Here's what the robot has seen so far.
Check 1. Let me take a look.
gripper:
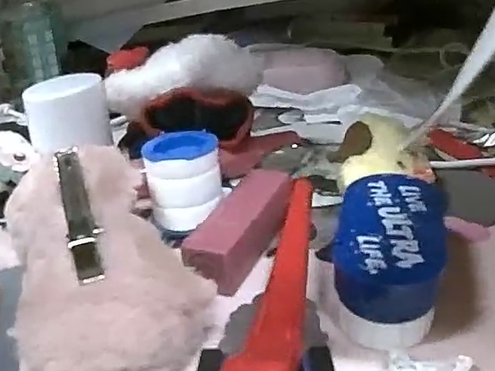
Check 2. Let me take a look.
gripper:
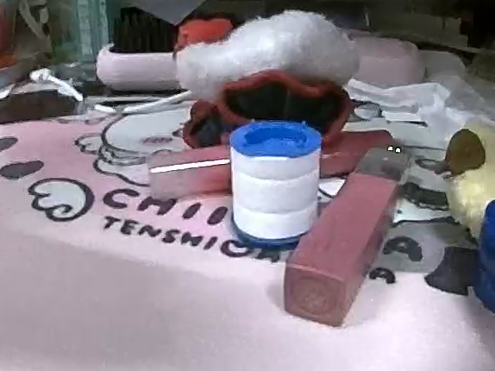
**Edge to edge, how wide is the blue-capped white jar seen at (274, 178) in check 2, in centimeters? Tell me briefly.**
Looks like 3 centimeters.

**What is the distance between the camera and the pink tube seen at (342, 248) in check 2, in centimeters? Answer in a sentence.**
That's 15 centimeters.

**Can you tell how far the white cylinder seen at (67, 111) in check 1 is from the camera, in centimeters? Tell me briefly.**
Roughly 22 centimeters.

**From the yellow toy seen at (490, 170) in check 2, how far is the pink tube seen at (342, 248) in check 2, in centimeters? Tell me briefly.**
Best guess: 7 centimeters.

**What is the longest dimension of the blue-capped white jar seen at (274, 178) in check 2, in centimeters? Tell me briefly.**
Best guess, 4 centimeters.

